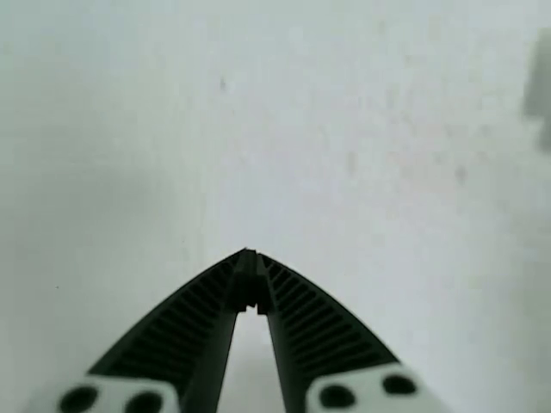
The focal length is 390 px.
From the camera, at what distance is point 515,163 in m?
0.245

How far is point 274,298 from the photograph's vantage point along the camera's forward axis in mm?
106

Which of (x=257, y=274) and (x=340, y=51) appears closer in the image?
(x=257, y=274)

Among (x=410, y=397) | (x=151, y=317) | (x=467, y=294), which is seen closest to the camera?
(x=410, y=397)

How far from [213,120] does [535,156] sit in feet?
0.685

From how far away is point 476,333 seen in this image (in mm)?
242

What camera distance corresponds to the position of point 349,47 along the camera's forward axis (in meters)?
0.263

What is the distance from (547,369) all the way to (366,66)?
0.220m

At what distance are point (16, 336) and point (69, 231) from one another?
3.38 inches

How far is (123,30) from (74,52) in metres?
0.040

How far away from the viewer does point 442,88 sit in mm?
254

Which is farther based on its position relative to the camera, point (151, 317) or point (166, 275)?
point (166, 275)

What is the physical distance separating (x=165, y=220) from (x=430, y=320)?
18.7 cm

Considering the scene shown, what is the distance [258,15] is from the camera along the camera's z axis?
0.272m

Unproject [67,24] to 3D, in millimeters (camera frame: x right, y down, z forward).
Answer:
(-154, -135, 288)

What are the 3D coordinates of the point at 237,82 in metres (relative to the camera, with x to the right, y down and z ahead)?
(-0.026, -0.086, 0.270)

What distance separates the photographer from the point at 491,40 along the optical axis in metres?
0.252

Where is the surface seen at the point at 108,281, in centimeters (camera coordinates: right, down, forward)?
(-11.7, 5.3, 27.4)

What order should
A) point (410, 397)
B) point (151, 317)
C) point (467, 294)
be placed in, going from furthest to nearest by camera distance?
point (467, 294) > point (151, 317) > point (410, 397)

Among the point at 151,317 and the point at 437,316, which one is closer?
the point at 151,317

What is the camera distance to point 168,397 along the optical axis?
0.072 metres

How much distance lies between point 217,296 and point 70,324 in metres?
0.219

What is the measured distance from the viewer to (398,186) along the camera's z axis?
253 millimetres
